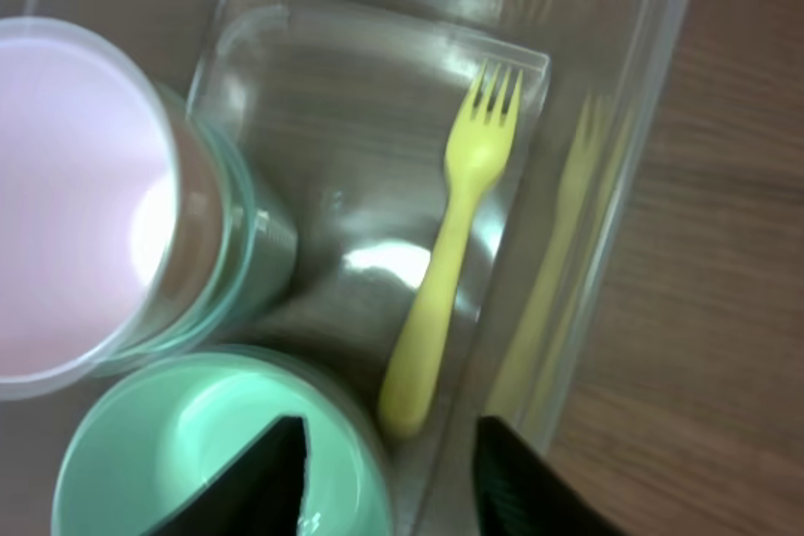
What's the forward offset of the teal bowl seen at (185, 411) from the fingertips along the tool axis in inches? Digits only.
3.5
would 7 inches of forward travel leave the gripper short of the yellow fork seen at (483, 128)
no
Camera view: the teal bowl left or right of the gripper?
left
Tell me the horizontal and vertical moves to align the end effector with the yellow fork. Use inches. Digits only. Use signs: + is left and down.
(-1.6, -1.6)
